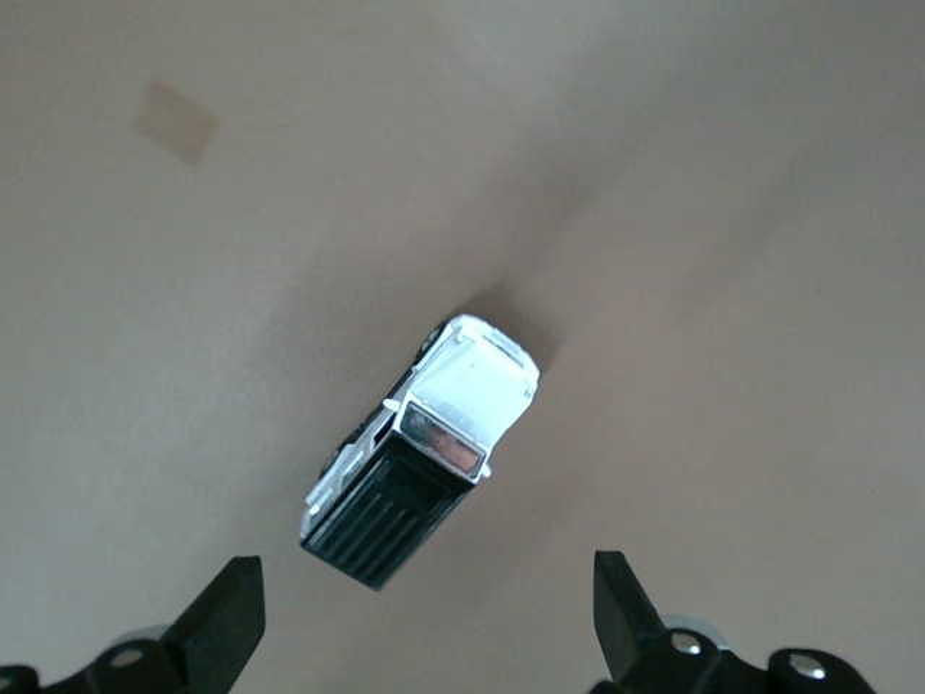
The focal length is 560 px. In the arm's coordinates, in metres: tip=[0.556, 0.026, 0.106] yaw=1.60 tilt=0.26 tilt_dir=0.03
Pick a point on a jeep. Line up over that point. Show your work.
Jeep: at (431, 446)
Where the gripper would land: (441, 437)
Offset right in the image: about -0.004 m
Offset up in the image: about -0.002 m
Image right, in the arm's axes = (cos(yaw), sin(yaw)) = (cos(1.60), sin(1.60)) = (-0.029, 1.000)
Image up, in the arm's axes = (-sin(yaw), cos(yaw)) = (-1.000, -0.029)
Move = offset right * image right + offset up * image up = -0.004 * (-0.029, 1.000) + (-0.002) * (-1.000, -0.029) = (0.002, -0.004) m
Goal = tip + move = (0.556, 0.026) + (0.002, -0.004) = (0.558, 0.022) m
Distance to move = sqrt(0.002^2 + (-0.004)^2) = 0.004 m
Lined up before the move (within 0.02 m)? 0.004 < 0.02, so yes
